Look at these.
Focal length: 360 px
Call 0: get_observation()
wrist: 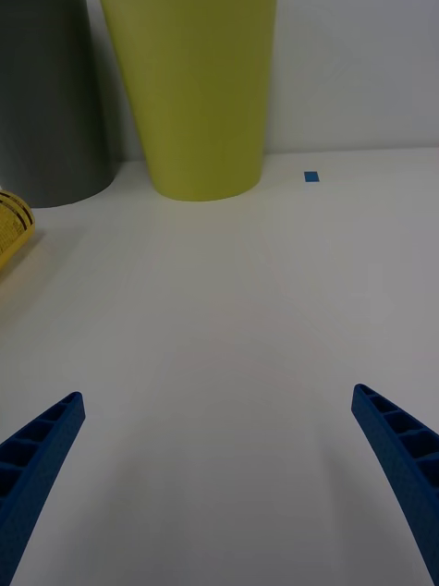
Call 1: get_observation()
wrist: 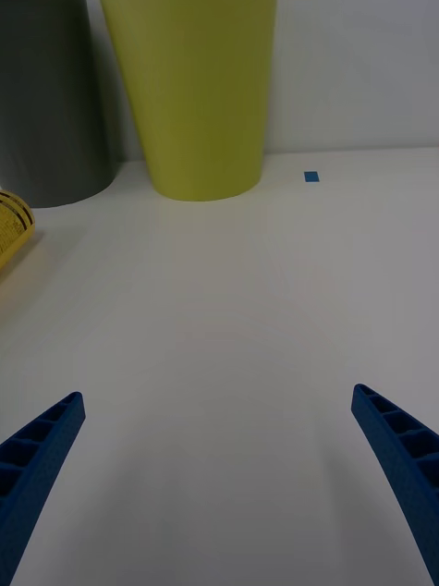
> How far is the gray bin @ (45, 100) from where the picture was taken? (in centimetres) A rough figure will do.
Approx. 42 centimeters.
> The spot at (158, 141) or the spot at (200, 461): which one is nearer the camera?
The spot at (200, 461).
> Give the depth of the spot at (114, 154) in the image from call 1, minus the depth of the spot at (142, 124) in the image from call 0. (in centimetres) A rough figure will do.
18 centimeters.
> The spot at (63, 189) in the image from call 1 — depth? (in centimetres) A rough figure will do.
Approx. 49 centimeters.
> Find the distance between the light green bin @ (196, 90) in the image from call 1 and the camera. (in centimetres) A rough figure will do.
Approx. 38 centimeters.
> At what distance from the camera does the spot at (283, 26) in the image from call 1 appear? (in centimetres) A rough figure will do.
Approx. 49 centimeters.
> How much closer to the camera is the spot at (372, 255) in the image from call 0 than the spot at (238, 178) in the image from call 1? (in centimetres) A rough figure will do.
12 centimeters.
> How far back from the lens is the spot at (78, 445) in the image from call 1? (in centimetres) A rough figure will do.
Approx. 22 centimeters.
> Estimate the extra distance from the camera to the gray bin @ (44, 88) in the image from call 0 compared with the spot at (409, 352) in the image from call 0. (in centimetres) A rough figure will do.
Approx. 15 centimeters.
